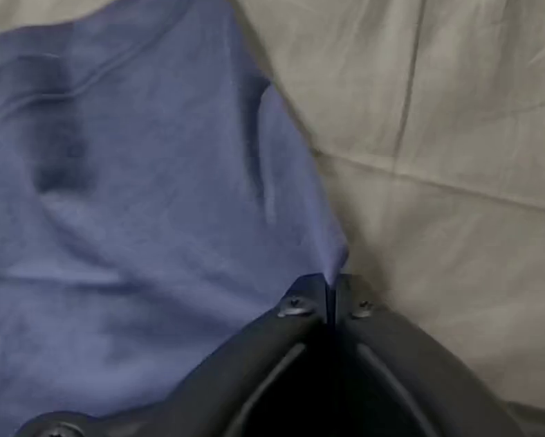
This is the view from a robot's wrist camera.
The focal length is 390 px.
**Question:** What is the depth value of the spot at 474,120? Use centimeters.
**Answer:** Approximately 12.1 centimeters.

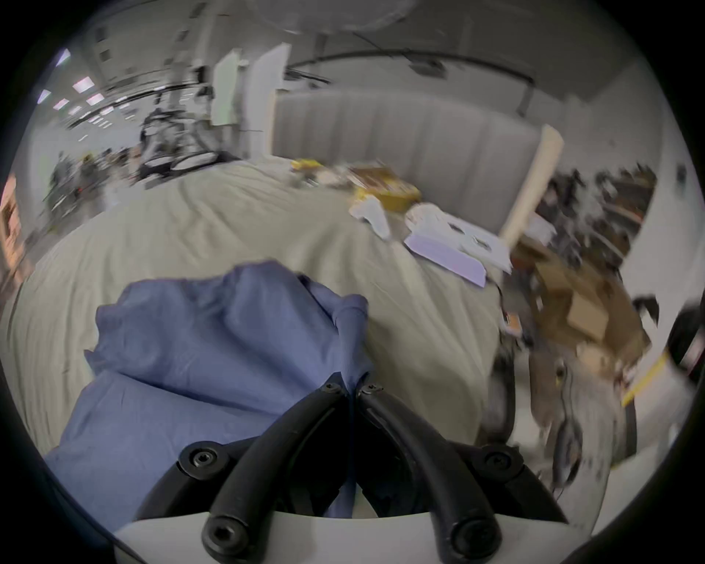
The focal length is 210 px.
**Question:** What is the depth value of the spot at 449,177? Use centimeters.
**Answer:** Approximately 49.9 centimeters.

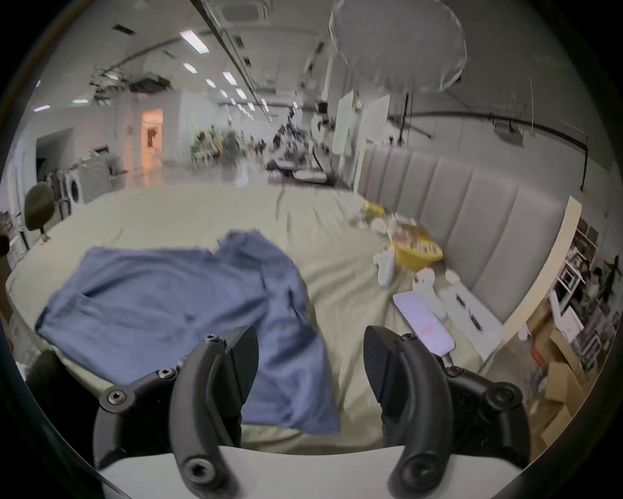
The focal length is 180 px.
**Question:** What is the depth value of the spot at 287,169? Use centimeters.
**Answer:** Approximately 371.4 centimeters.

